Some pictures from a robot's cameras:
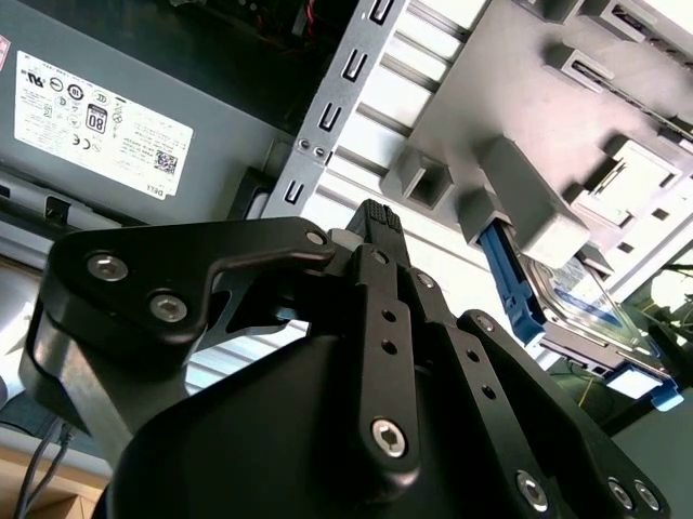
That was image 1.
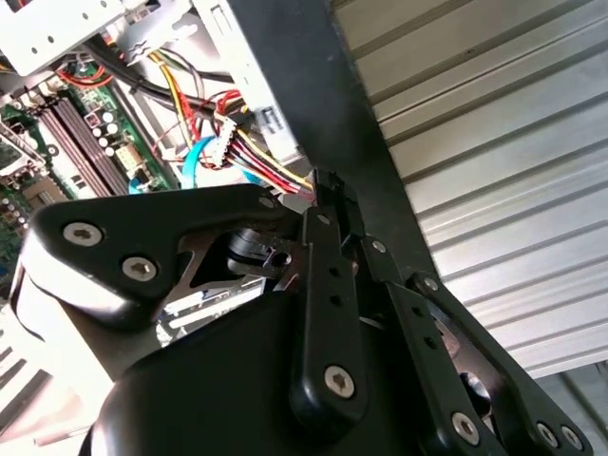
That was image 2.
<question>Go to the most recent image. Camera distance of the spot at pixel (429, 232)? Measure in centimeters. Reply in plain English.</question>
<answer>Approximately 37.0 cm.</answer>
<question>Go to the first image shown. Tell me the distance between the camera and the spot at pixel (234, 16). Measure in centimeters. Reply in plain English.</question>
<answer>Around 28.4 cm.</answer>
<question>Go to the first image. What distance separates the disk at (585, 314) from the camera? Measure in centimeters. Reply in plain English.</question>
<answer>27.6 cm.</answer>
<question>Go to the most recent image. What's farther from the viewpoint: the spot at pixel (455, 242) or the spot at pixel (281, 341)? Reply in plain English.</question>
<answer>My answer is the spot at pixel (455, 242).</answer>
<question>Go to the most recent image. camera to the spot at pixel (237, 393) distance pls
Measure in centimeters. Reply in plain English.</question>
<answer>About 6.2 cm.</answer>
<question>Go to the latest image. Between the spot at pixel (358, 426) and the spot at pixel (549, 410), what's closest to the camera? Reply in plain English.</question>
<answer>The spot at pixel (358, 426), it seems.</answer>
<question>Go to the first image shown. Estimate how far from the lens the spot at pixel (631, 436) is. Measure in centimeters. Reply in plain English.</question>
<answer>Close to 174.5 cm.</answer>
